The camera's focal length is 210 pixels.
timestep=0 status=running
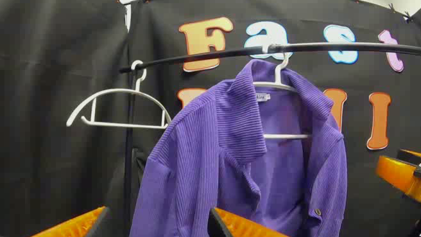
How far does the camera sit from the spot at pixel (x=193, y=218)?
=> Looks like 10.3 inches.
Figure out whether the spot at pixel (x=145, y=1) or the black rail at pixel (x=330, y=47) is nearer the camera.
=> The black rail at pixel (x=330, y=47) is in front.
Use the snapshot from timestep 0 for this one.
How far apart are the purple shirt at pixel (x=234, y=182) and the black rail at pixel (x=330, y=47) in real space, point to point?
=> It's about 12.5 inches.
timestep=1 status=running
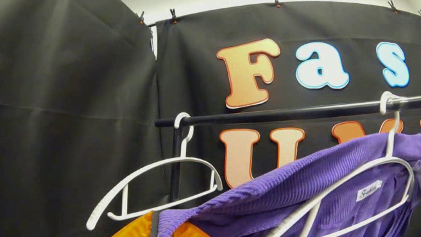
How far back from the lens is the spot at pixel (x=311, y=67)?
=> 29.3 inches or so.
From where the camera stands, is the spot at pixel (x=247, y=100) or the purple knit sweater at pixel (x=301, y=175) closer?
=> The purple knit sweater at pixel (x=301, y=175), by the look of it.
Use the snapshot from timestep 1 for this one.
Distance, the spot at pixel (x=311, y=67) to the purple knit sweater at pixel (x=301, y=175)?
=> Looks like 29.2 inches.
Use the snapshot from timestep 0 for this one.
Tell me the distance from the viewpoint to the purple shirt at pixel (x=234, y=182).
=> Roughly 11.3 inches.
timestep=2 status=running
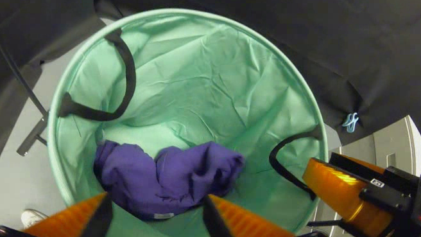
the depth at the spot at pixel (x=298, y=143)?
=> Around 13.0 inches.
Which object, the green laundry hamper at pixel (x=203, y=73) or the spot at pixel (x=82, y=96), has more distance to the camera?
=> The green laundry hamper at pixel (x=203, y=73) is further.
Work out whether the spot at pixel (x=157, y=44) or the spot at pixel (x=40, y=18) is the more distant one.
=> That would be the spot at pixel (x=40, y=18).
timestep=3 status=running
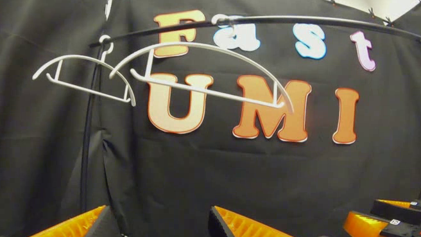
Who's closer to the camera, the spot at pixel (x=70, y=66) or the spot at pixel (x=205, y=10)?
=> The spot at pixel (x=70, y=66) is closer.
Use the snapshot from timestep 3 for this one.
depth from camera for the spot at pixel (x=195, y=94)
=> 35.8 inches or so.
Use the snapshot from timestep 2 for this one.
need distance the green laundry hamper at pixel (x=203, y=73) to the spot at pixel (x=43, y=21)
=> It's about 22.9 inches.
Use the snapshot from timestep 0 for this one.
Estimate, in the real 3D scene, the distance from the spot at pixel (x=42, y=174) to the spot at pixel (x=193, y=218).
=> That's roughly 18.9 inches.
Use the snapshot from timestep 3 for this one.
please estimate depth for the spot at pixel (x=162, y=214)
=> Somewhere near 35.6 inches.
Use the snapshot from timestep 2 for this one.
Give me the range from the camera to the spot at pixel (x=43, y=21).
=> Around 16.9 inches.
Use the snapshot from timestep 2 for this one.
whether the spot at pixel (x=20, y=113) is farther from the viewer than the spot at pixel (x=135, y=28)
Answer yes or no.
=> Yes.
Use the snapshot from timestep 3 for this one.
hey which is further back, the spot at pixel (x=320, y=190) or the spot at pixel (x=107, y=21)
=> Probably the spot at pixel (x=107, y=21).
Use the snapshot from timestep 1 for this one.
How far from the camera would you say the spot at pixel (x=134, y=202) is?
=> 24.1 inches, roughly.
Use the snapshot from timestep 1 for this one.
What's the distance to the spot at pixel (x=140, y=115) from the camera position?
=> The camera is 30.1 inches from the spot at pixel (x=140, y=115).
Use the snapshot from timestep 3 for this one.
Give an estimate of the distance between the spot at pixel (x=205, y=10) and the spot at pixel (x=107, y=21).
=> I get 22.3 inches.
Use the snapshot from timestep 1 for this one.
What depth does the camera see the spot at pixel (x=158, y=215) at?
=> The spot at pixel (x=158, y=215) sits about 4.8 inches away.
